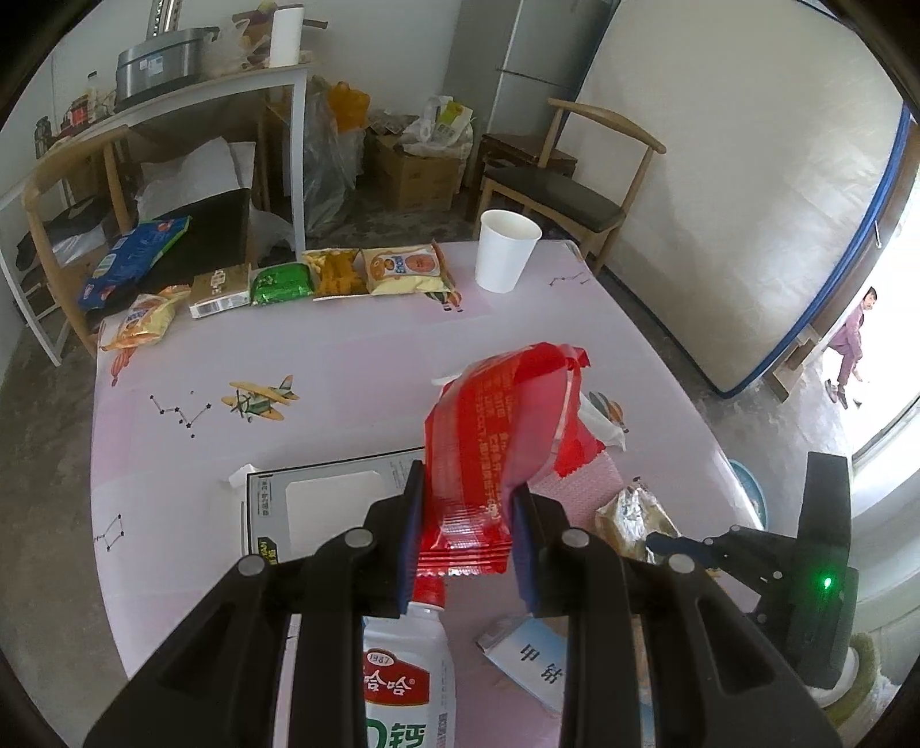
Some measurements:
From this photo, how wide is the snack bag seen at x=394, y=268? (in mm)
It measures about 83 mm.
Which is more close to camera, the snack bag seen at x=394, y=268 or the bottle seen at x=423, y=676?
The nearer one is the bottle.
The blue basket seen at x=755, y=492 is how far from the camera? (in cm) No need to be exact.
Estimated at 62 cm.
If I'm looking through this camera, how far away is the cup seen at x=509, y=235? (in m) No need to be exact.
About 0.39 m.
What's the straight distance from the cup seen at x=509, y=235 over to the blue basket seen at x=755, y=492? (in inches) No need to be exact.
Just about 33 in.
